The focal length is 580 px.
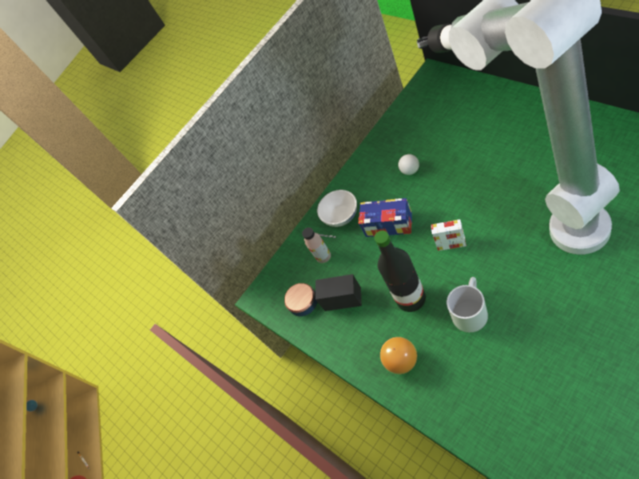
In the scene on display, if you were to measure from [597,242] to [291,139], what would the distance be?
0.899 m

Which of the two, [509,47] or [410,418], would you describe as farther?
[410,418]

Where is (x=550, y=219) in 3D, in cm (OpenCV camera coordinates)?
(55.7, -4.9, 139.6)

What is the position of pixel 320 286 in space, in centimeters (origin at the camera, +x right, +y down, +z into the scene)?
(0.3, 11.8, 146.5)

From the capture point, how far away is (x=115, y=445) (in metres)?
2.263

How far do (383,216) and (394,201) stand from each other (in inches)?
2.07

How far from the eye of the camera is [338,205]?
166.5 centimetres

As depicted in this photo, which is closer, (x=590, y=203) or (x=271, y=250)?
(x=590, y=203)

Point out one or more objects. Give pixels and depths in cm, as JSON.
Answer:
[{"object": "block", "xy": [338, 292], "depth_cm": 143.9}, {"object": "ball", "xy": [408, 164], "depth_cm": 160.0}, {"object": "box", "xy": [386, 217], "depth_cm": 150.8}, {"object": "bottle", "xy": [316, 245], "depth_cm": 151.8}]

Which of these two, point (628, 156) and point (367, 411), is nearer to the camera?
point (628, 156)

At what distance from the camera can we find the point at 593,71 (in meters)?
1.483

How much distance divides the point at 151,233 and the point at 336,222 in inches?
19.85

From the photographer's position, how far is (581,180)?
3.885 feet

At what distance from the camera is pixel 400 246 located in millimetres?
1534

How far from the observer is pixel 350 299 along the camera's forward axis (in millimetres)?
1452

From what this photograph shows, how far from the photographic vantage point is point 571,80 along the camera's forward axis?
3.292 feet

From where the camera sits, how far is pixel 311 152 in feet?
6.117

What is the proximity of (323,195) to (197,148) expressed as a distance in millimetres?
403
